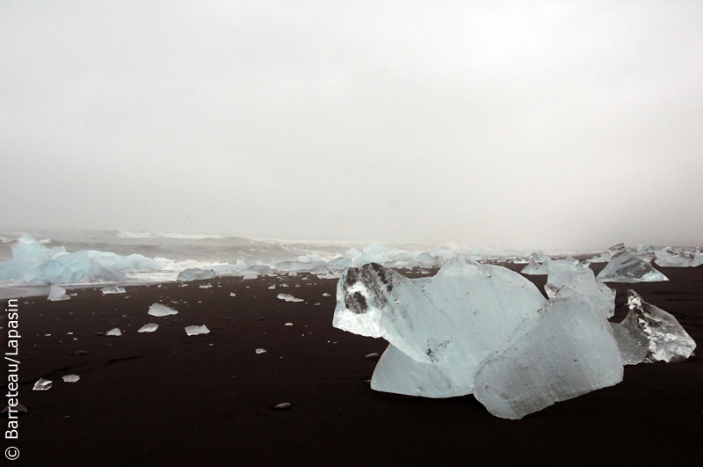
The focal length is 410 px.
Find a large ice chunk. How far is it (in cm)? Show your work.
Location: (439, 312)
Endpoints: (337, 305), (534, 317)
Span in the image = √((534 - 337)² + (317 - 305)²) = 197 px
True span ≈ 70.0 cm
Distance = focal length × true span / span in the image = 410 × 70.0 / 197 = 145.7 cm
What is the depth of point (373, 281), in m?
1.59
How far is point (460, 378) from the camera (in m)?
1.36
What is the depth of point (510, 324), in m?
1.41
